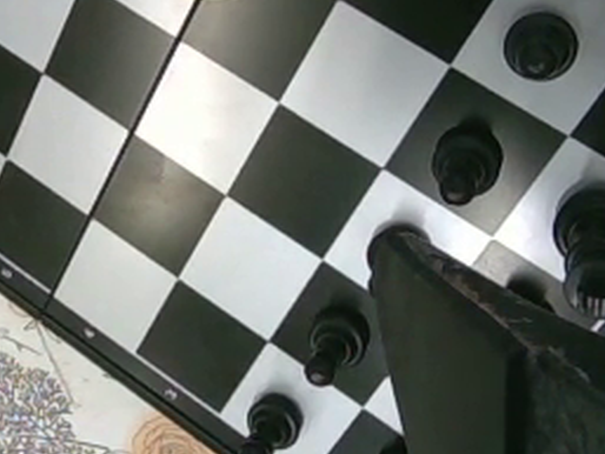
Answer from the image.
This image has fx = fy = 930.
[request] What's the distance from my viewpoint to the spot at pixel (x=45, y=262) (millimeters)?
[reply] 284 mm
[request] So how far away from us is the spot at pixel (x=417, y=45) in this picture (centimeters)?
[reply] 22.9 cm
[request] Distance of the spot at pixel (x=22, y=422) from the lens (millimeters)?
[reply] 332 mm
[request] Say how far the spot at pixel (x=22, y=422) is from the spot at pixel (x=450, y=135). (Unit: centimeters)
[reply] 19.4 cm
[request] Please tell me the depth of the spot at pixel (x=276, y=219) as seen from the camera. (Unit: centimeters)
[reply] 25.6 cm
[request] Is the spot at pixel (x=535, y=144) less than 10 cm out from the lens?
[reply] no
